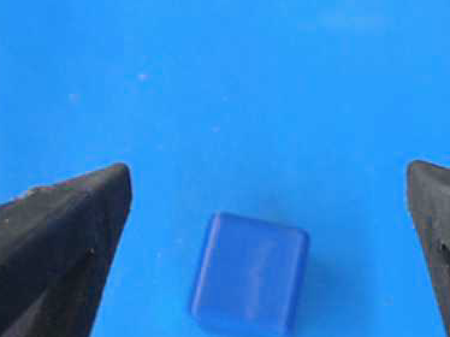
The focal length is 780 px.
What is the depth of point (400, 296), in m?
0.32
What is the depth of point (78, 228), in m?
0.13
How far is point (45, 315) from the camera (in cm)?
12.6
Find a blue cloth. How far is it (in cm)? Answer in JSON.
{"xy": [290, 0], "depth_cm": 36.4}
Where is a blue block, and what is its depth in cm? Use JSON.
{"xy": [250, 276], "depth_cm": 28.8}
